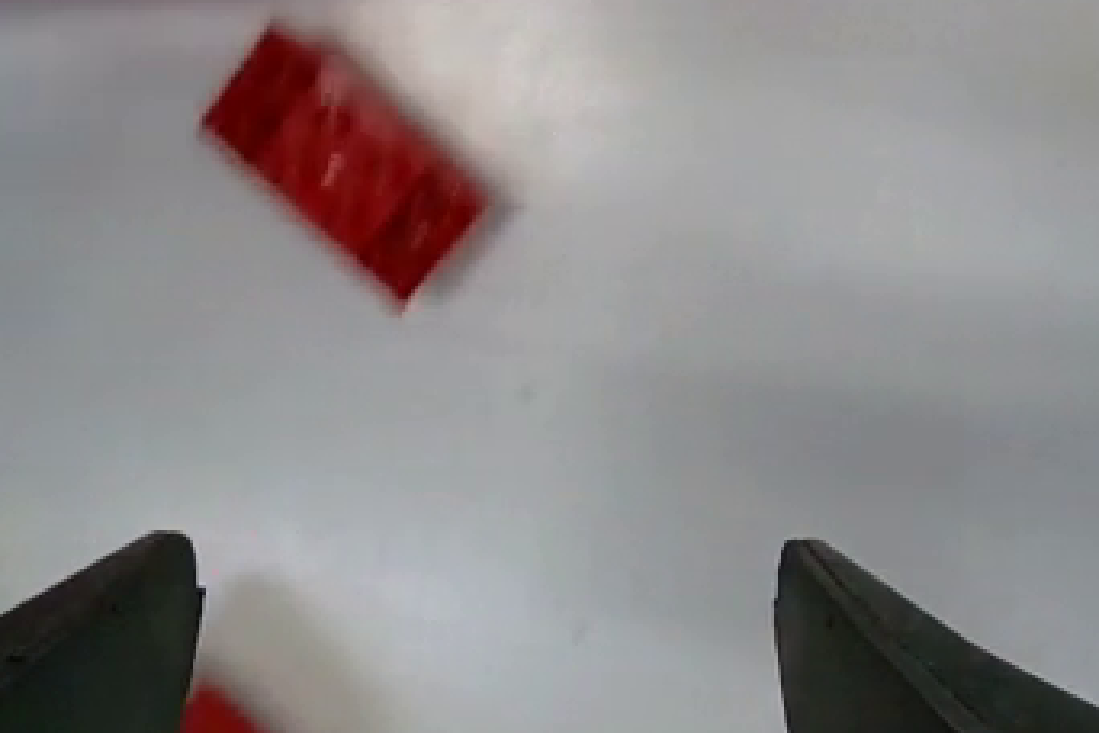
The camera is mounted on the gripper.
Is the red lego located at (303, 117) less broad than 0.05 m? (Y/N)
Y
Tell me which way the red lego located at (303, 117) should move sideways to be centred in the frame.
right
